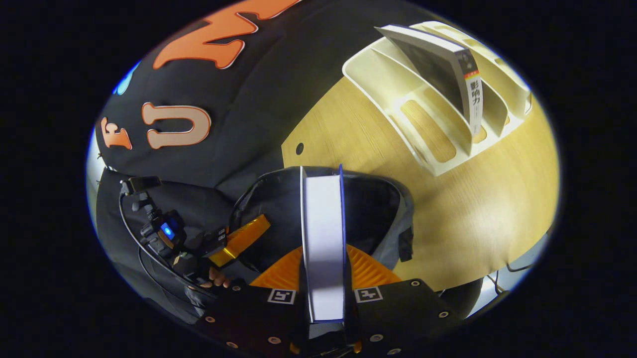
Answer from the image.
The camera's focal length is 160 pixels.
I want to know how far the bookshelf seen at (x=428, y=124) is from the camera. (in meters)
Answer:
The bookshelf seen at (x=428, y=124) has a depth from the camera of 0.258 meters.
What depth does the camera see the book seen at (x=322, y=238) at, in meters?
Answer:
Looking through the camera, the book seen at (x=322, y=238) is about 0.121 meters away.
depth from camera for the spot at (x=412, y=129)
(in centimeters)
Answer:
Measured from the camera, the spot at (x=412, y=129) is 28.3 centimeters away.
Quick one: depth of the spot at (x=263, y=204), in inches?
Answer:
From the lens, the spot at (x=263, y=204) is about 9.4 inches away.
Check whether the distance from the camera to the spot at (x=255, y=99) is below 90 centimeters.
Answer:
Yes.
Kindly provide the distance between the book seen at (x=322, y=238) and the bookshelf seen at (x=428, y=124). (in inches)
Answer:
The book seen at (x=322, y=238) and the bookshelf seen at (x=428, y=124) are 12.8 inches apart.
